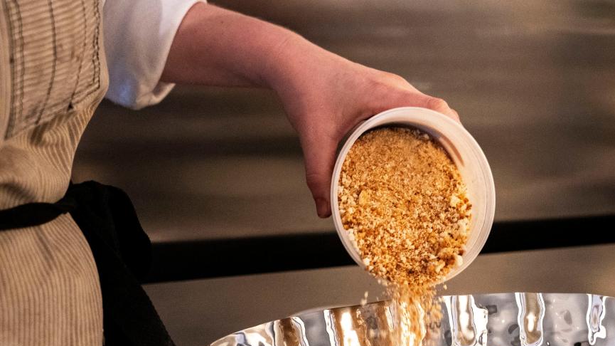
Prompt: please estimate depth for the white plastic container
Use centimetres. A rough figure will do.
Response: 85

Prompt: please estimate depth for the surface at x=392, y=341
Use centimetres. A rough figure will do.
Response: 86

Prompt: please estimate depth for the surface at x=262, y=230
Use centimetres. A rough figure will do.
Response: 117

